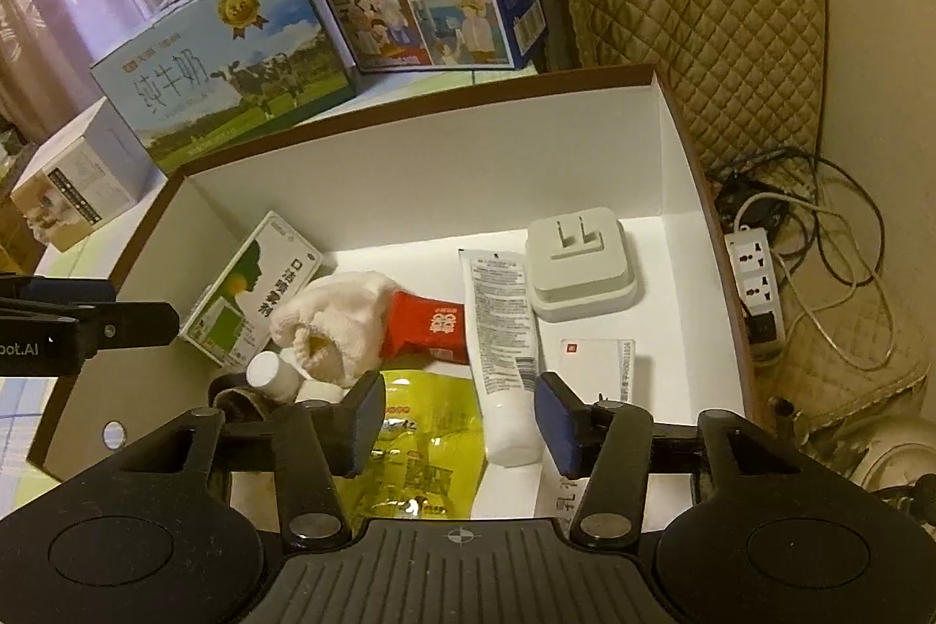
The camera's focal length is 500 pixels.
To touch the power strip and then the yellow packet seen at (426, 462), should the gripper travel to the right or left?
left
In image coordinates where y increases downward, which object has the bigger y value: the power strip or the yellow packet seen at (426, 462)?
the yellow packet
If the red packet seen at (422, 324) were shoved sideways into the power strip, which side of the red packet seen at (422, 324) would take the hit, left or right, as the camera sees it?
right
Sliding the yellow packet seen at (426, 462) away from the white plug adapter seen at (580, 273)? Push it left or right, as the camera sees it?
left
To pass between the white plug adapter and the red packet seen at (422, 324) without going around either, which side of the white plug adapter should the fingers skim past, right or left?
left
If a gradient fades the image to black at its top edge, which of the yellow packet seen at (426, 462) or the power strip would be dimmed more?
the power strip
